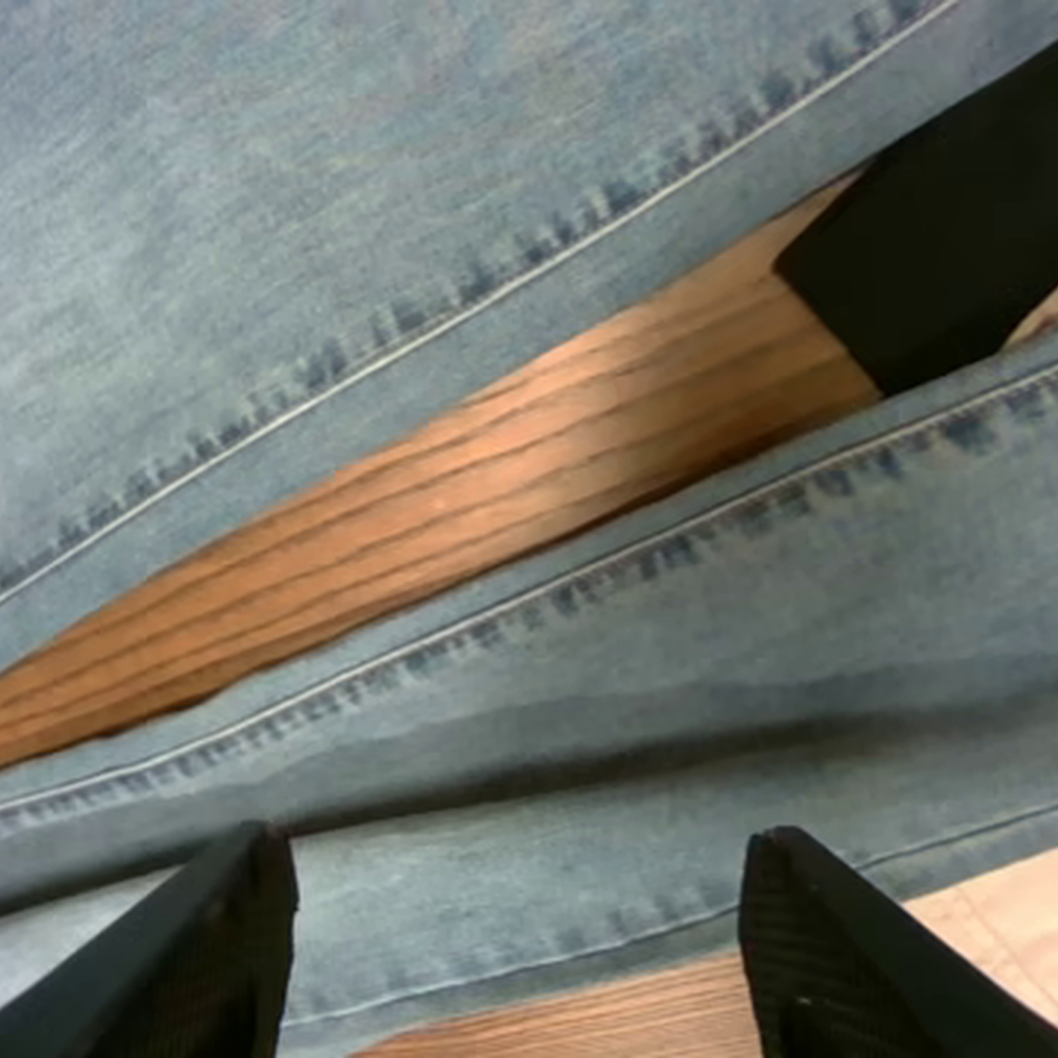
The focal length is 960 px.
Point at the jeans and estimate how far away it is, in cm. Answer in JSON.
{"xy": [906, 648], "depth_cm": 27.0}
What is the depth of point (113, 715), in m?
0.331
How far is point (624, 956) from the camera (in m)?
0.307
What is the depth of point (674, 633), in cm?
28.7
